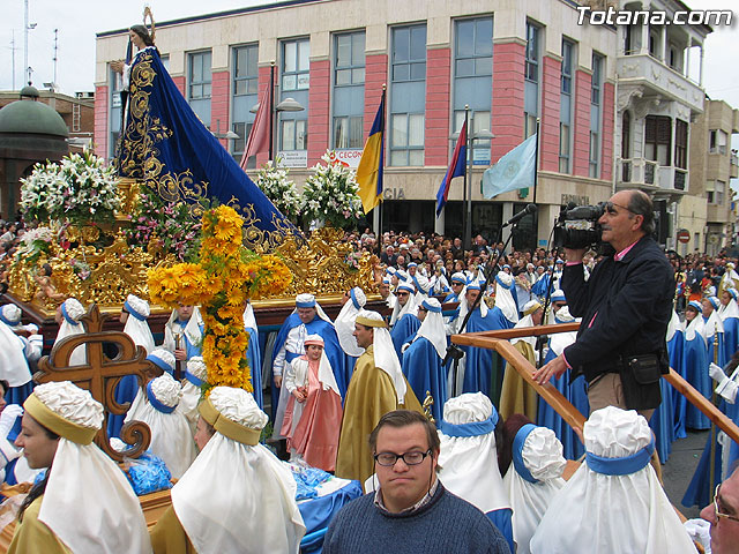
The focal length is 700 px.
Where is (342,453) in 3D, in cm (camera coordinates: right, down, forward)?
(-22, 145, 574)

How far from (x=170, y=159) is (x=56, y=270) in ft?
7.78

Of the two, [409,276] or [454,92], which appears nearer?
[409,276]

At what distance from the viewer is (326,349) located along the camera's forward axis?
7.48 meters

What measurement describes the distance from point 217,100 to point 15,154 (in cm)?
1051

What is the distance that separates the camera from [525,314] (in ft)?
27.5

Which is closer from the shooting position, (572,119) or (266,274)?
(266,274)

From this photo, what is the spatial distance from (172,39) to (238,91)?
151 inches

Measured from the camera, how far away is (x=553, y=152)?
26453mm

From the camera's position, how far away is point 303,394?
21.9ft

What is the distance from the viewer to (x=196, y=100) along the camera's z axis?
29.7 m

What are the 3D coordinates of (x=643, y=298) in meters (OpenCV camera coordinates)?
(1.39, 0.11, 3.53)

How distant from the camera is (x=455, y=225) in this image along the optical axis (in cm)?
2627

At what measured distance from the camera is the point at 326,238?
10.5 m

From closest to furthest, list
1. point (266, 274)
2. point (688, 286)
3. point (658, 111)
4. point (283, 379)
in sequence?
point (266, 274) < point (283, 379) < point (688, 286) < point (658, 111)

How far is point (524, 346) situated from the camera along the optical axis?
7.37 meters

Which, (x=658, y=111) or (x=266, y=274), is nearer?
(x=266, y=274)

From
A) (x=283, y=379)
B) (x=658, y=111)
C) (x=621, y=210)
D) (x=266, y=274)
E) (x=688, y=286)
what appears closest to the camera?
(x=621, y=210)

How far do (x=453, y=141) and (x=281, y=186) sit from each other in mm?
14830

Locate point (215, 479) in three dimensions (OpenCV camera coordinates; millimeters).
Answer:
(-656, 863, 2967)

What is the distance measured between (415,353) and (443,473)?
13.1ft

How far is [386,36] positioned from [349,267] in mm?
17423

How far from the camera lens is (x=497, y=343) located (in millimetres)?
3615
